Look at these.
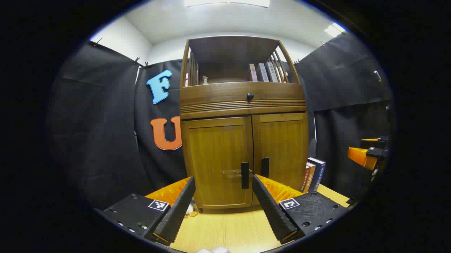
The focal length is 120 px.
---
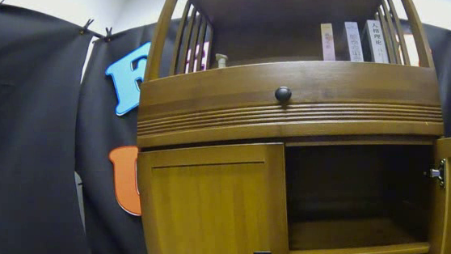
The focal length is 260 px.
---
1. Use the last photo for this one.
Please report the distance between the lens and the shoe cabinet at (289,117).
0.397 m
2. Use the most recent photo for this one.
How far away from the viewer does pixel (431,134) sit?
0.318 m
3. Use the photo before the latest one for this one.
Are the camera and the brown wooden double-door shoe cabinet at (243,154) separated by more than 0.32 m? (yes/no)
Yes
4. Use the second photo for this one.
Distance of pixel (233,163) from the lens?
0.409 m
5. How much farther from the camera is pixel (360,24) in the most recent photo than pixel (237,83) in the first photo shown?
0.292 m
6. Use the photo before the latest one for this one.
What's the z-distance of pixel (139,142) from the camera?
0.766 m
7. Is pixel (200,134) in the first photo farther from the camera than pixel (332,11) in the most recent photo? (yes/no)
No
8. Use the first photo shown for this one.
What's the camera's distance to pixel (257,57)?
0.658 m
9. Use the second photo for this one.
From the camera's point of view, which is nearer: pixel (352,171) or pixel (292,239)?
Pixel (292,239)
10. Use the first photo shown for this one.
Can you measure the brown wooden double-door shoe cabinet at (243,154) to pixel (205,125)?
0.191 m
